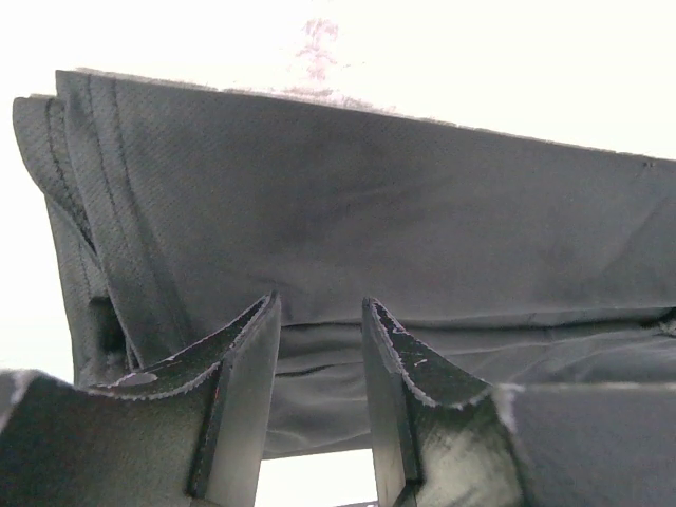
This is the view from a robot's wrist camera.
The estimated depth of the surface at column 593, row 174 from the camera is 19.5 cm.
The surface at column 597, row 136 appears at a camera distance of 18.3 cm.
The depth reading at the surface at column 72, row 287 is 15.9 cm.
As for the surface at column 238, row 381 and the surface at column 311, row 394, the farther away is the surface at column 311, row 394.
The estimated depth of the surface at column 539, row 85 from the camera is 16.0 cm.
